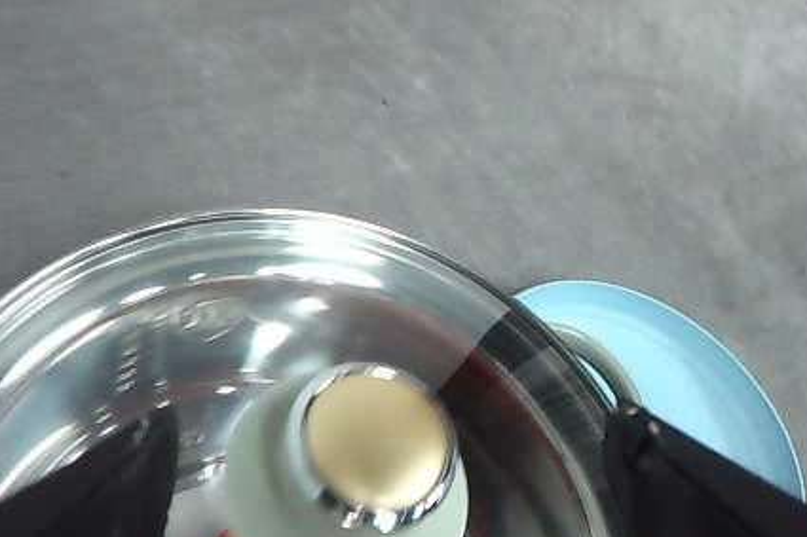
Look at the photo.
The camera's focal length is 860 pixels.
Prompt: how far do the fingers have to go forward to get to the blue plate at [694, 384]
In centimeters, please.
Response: Approximately 35.0 cm.

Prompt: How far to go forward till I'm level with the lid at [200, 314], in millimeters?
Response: Approximately 181 mm.

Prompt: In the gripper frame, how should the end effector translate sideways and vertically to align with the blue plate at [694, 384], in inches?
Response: Right: 7.2 in / down: 7.3 in.

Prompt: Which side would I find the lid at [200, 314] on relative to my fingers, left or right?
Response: Left.

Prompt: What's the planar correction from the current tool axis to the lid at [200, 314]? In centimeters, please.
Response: Left: 7.3 cm / down: 6.2 cm.

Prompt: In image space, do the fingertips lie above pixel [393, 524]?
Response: Yes.

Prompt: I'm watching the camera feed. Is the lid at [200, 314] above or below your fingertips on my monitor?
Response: Above.

